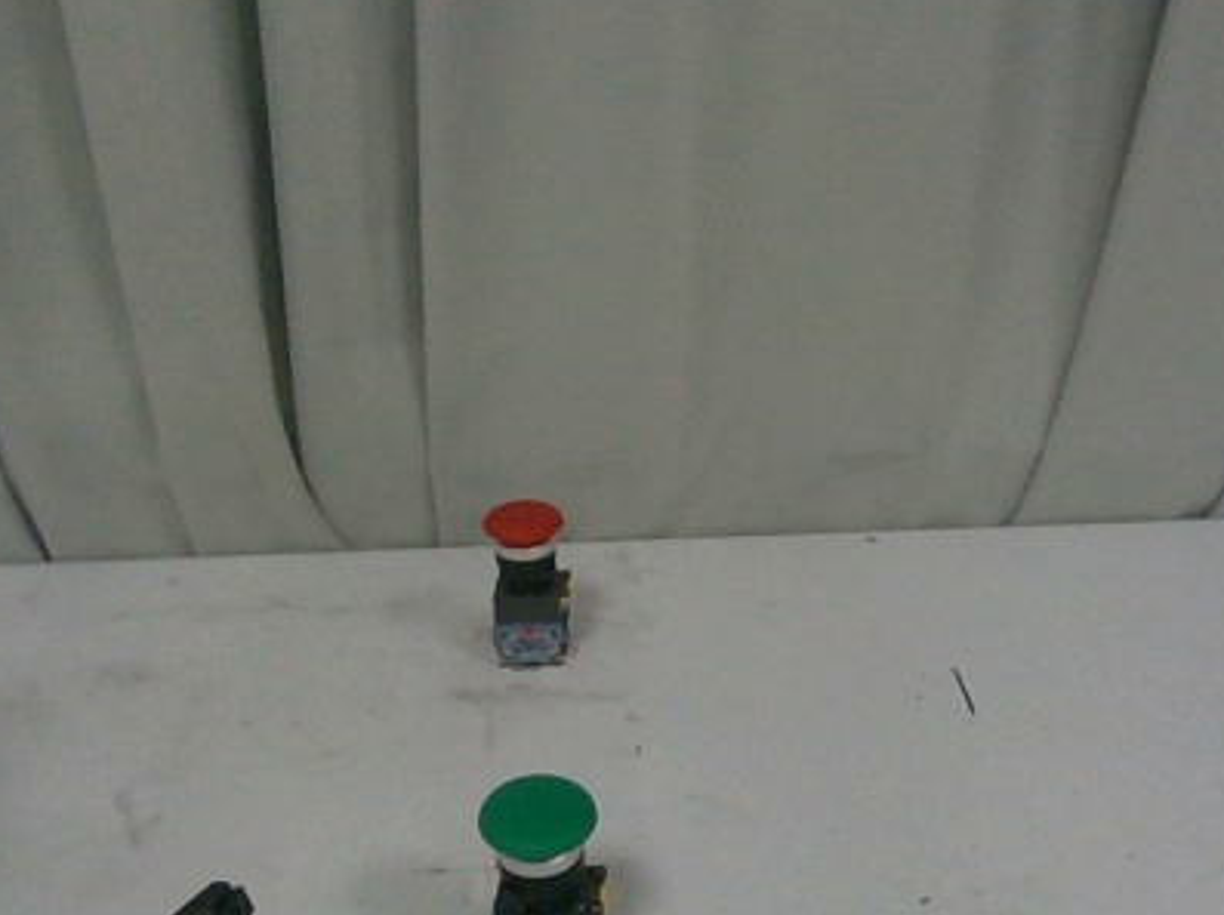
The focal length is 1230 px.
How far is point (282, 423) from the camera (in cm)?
65.4
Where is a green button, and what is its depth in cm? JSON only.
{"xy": [538, 814], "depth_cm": 40.3}
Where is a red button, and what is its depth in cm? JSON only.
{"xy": [525, 522], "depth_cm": 58.0}
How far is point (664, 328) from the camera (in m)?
0.63
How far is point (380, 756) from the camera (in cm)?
55.1
